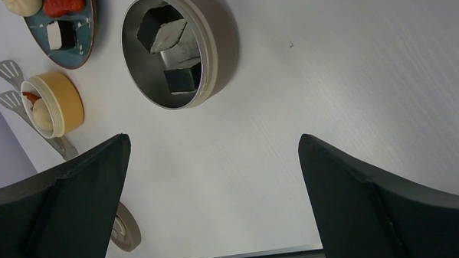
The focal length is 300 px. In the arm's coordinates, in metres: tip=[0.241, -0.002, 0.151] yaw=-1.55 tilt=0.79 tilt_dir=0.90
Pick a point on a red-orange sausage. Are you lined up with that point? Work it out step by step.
Red-orange sausage: pixel (63, 2)
Going straight down, the gripper lands at: (317, 70)
Offset right in the image ≈ -0.329 m
Offset up in the image ≈ 0.043 m
Image right, in the arm's axes = (cos(yaw), sin(yaw)) = (cos(-1.55), sin(-1.55)) = (0.021, -1.000)
Image up, in the arm's axes = (-sin(yaw), cos(yaw)) = (1.000, 0.021)
Move = offset right × image right + offset up × image up = -0.329 × (0.021, -1.000) + 0.043 × (1.000, 0.021) = (0.036, 0.330) m
Goal = tip + move = (0.241, -0.002) + (0.036, 0.330) = (0.277, 0.328) m
Distance to move = √(0.036² + 0.330²) = 0.332 m
Lined up (within 0.02 m)? 0.332 ≥ 0.02, so no
